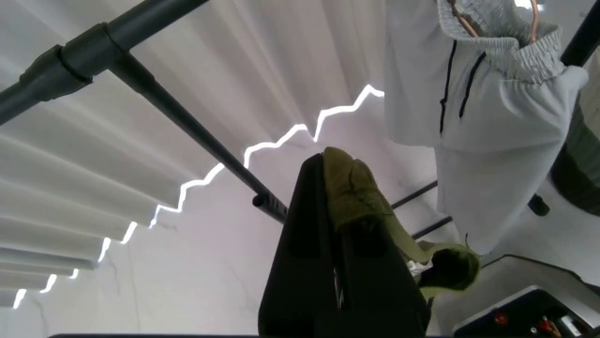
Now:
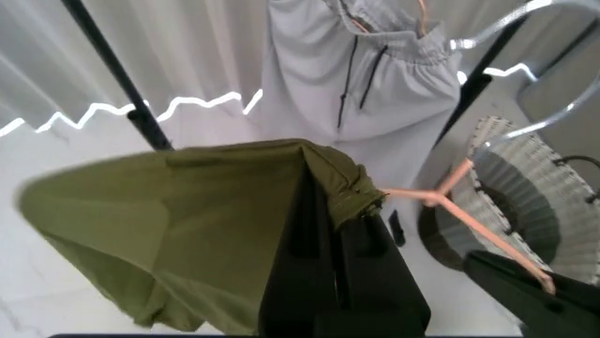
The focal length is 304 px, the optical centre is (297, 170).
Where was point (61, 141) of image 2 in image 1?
[170, 229]
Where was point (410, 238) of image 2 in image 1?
[552, 202]
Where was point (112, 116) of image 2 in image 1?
[201, 191]
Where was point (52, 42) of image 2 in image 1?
[138, 151]
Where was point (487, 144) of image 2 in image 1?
out of view
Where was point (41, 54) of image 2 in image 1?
[134, 165]
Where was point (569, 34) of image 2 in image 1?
out of view
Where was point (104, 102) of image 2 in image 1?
[191, 182]
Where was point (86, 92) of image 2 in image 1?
[175, 180]
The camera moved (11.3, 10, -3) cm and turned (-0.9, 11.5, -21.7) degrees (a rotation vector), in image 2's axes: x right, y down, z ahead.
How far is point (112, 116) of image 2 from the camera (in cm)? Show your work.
Match in image 1: (201, 191)
Lens distortion: small
With the camera's turn undone = (201, 191) rotated by (0.9, -11.5, 21.7) degrees = (130, 136)
Parallax in y = 136 - 116 = 20 px
Pixels from centre = 136 - 170 = -34 px
Depth = (focal length * move down - pixels from centre * move ahead) / parallax = (304 * 10 - (-34) * (-3)) / 20 = (3040 - 102) / 20 = 2938 / 20 = 146.9 cm
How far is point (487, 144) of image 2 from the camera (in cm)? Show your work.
Match in image 1: out of view, so can't triangulate
Depth ~ 111.8 cm
